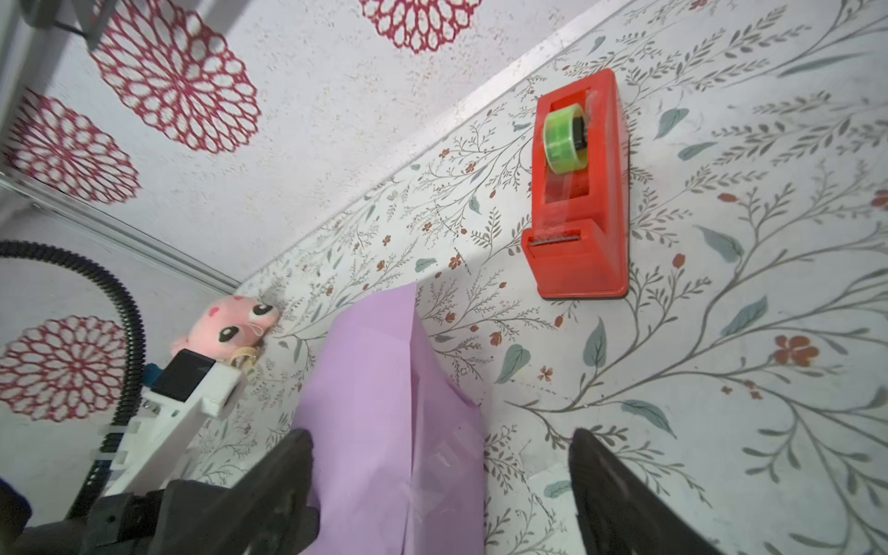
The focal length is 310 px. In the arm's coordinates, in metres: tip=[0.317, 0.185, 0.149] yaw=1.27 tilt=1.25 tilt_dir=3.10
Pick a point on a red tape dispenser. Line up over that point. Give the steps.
Red tape dispenser: at (576, 192)
Going straight down, the gripper lands at: (586, 489)
Error right in the picture ~ 0.057 m (measured in the arm's xy plane; from this camera angle, the point appears left of the landing spot)
Error up in the picture ~ 0.156 m
Picture right, in the arm's axes = (cos(yaw), sin(yaw)) = (cos(1.27), sin(1.27)) = (0.296, 0.955)
Picture up, in the arm's axes = (-sin(yaw), cos(yaw)) = (-0.955, 0.296)
Move = error right * picture right + error up * picture up = 0.057 * (0.296, 0.955) + 0.156 * (-0.955, 0.296) = (-0.132, 0.101) m
New position = tip + move = (0.317, 0.185) + (-0.132, 0.101) = (0.185, 0.286) m
Length of the move = sqrt((-0.132)**2 + 0.101**2) = 0.166 m
Lined up before the move (within 0.02 m)? 0.166 >= 0.02, so no
